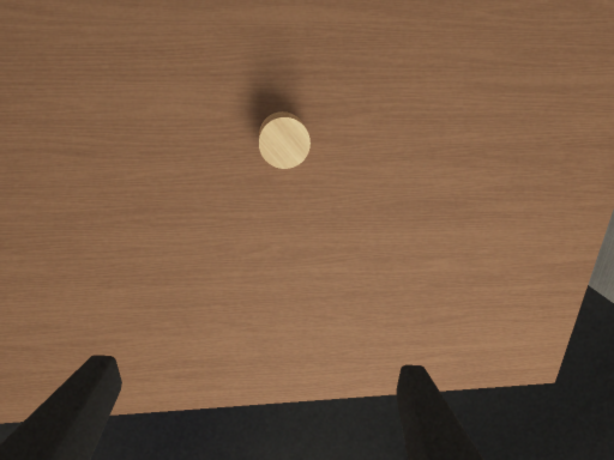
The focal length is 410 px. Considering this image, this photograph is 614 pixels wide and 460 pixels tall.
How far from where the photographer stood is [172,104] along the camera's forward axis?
0.966 ft

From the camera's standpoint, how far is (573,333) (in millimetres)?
1437

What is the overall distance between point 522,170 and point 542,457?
1.865m

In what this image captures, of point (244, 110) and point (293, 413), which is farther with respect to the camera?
point (293, 413)

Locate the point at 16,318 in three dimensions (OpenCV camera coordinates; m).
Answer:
(-0.251, 0.076, 0.350)

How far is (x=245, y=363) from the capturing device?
39.6 cm

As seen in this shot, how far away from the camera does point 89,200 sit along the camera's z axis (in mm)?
316

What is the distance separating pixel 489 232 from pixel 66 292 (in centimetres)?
37.3

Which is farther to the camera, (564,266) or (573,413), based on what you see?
(573,413)

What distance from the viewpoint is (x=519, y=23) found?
0.297m

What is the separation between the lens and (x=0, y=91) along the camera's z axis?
279mm

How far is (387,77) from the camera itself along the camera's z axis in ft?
0.992

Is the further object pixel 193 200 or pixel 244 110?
pixel 193 200

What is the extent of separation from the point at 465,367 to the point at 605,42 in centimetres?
31.7

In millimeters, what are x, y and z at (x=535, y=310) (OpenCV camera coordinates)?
(229, 81, 408)

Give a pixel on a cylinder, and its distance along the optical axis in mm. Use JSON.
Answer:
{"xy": [283, 140], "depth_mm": 285}

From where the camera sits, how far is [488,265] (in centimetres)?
38.0

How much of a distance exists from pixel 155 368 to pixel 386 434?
139.8 centimetres
